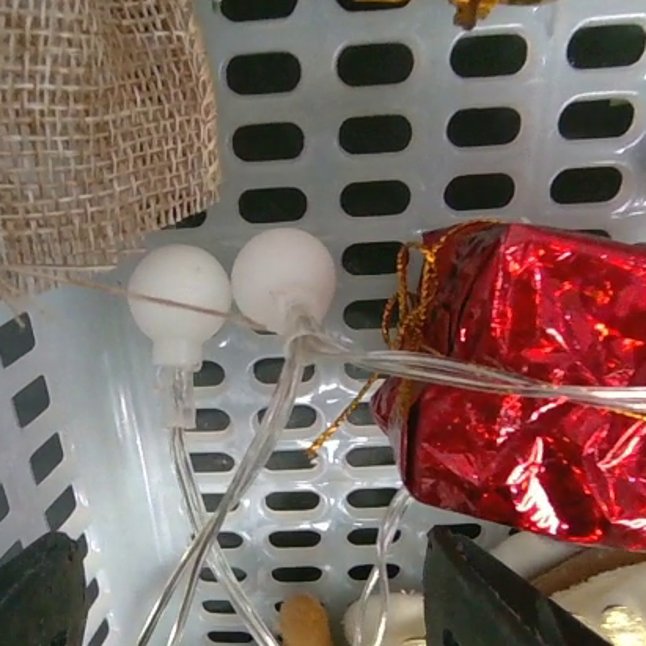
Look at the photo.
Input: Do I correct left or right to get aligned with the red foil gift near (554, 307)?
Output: right
